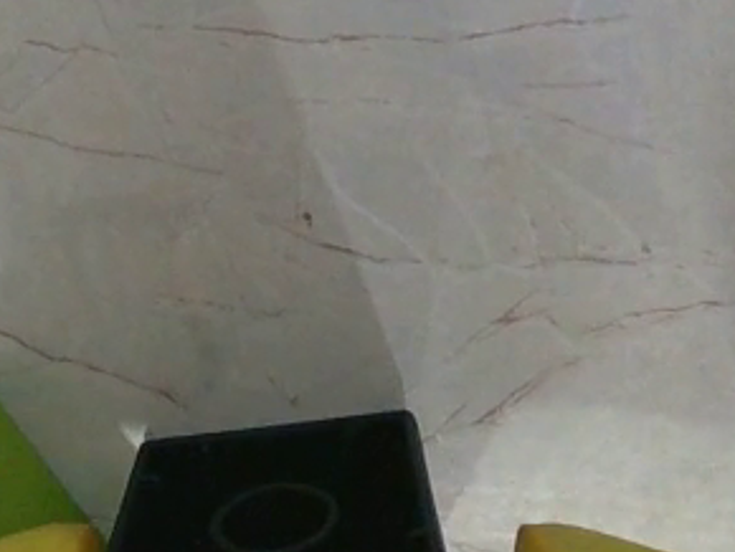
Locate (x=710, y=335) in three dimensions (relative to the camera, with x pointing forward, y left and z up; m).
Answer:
(0.115, -0.038, -0.006)

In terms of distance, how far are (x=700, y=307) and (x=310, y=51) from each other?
0.170 feet

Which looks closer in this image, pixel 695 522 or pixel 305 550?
pixel 305 550

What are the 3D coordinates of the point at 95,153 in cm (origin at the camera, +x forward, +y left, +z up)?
(10.4, 2.9, 1.3)

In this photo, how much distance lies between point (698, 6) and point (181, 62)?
0.054 meters

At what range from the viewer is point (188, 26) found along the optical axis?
0.331ft

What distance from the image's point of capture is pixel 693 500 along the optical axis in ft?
0.397

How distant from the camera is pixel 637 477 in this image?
120 millimetres

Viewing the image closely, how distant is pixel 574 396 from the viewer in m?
0.116

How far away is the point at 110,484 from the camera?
4.58 inches

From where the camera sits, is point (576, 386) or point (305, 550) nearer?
point (305, 550)

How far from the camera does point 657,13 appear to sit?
103 mm

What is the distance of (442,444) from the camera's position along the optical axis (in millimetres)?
117

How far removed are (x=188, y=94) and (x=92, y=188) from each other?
1.5cm

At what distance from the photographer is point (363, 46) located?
10.3 cm

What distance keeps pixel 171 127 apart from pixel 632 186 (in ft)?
0.164

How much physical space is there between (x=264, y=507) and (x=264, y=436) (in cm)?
1.3

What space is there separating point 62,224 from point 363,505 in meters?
0.044

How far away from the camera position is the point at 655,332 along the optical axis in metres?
0.114

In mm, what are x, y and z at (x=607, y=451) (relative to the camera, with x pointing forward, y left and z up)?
(118, -27, -20)

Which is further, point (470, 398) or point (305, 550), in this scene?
point (470, 398)
